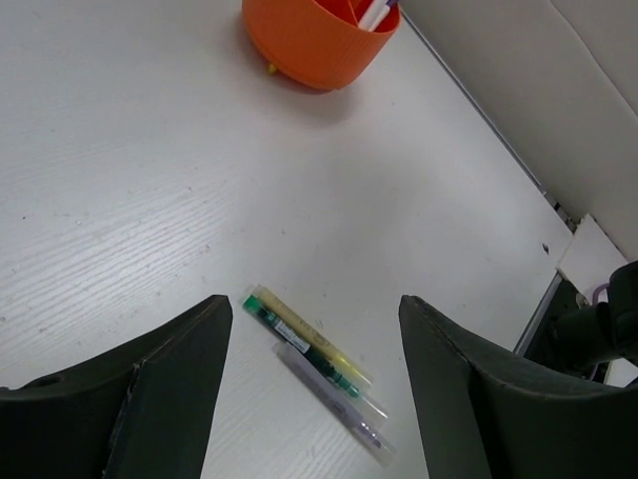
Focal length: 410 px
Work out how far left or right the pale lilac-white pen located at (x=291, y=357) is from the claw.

2.3 centimeters left.

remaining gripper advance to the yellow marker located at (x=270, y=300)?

8.9 centimeters.

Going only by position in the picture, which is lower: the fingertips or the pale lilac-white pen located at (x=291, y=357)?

The pale lilac-white pen located at (x=291, y=357).

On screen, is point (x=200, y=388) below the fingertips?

Yes.

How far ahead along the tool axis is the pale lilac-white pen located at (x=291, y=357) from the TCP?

5.3 centimeters.

